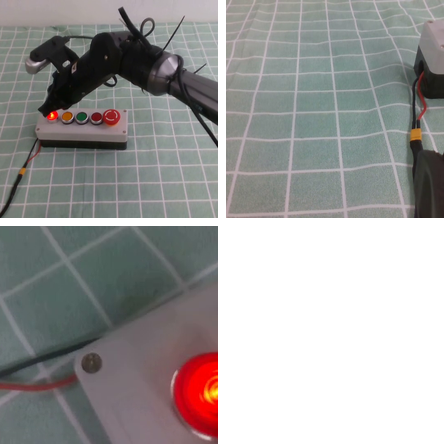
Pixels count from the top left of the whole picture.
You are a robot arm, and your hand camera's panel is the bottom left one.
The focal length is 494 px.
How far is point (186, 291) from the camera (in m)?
0.247
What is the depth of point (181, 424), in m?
0.167
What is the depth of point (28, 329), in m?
0.255
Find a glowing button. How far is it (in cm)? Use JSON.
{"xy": [203, 392], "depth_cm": 16.0}
